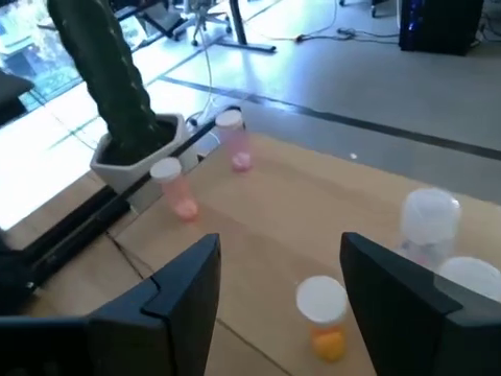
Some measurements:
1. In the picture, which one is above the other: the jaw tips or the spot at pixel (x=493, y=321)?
the jaw tips
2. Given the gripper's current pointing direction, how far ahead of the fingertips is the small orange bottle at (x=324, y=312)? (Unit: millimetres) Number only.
44
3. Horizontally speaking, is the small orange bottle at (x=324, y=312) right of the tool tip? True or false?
true
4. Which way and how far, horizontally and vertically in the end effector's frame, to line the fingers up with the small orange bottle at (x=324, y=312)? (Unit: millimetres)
right: 25, down: 65
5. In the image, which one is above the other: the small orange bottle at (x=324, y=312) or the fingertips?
the fingertips
